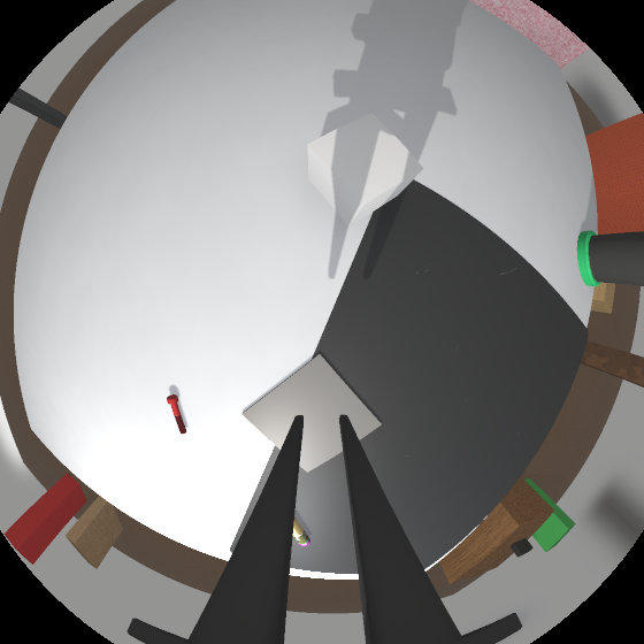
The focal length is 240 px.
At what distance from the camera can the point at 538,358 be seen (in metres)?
0.218

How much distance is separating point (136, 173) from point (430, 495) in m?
0.537

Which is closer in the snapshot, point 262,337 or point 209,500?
point 262,337

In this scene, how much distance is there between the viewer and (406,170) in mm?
131

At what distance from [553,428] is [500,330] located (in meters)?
2.347

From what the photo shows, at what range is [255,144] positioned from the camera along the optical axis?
0.574 ft

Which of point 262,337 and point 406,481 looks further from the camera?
point 406,481

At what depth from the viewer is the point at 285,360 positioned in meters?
0.205

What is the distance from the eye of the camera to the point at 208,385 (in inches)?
8.11

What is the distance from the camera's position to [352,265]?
0.639ft

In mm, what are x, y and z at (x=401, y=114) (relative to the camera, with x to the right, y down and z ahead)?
(84, -217, 173)

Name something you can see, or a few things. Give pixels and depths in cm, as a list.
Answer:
- battery [300,534]: 22.3 cm
- bolt [177,412]: 20.0 cm
- block [360,167]: 13.0 cm
- tile [319,409]: 20.9 cm

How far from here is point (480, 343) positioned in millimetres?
210

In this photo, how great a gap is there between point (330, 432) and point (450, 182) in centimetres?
27.5

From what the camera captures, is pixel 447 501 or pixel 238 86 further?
pixel 447 501

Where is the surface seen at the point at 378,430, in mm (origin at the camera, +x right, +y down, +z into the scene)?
(57, 109, 218)

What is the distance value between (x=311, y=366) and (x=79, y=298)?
0.299 metres

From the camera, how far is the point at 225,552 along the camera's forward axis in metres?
0.253
